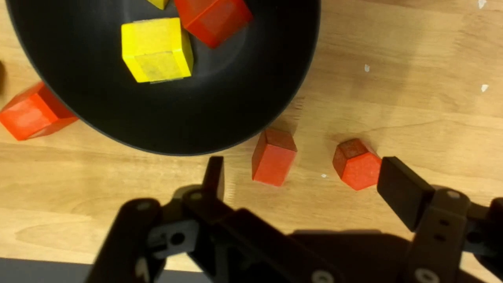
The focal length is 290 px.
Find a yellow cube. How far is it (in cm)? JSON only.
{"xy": [158, 58], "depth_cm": 19.2}
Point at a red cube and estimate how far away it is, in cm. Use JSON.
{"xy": [213, 18], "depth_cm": 19.3}
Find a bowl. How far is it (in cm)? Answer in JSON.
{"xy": [189, 116], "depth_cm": 21.6}
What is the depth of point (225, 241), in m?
0.090
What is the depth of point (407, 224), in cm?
13.3
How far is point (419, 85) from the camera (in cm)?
24.6
